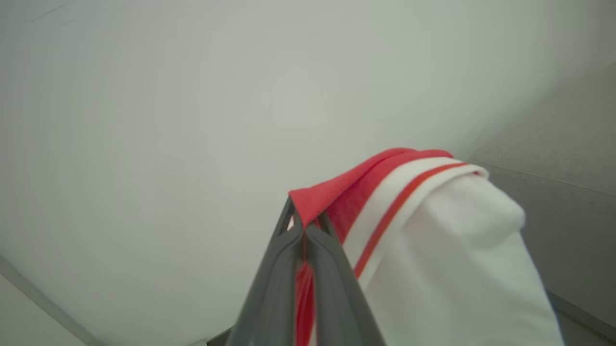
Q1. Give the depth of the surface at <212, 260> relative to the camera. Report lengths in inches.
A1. 24.9 inches.

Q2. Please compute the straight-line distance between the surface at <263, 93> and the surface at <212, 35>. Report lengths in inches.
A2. 6.2 inches.

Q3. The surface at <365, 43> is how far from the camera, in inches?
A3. 23.6 inches.

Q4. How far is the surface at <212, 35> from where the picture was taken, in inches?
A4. 19.4 inches.

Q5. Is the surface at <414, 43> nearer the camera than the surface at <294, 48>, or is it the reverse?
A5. The surface at <294, 48>.

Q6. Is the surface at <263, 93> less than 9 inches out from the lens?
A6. No.

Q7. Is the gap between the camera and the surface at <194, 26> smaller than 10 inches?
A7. No.

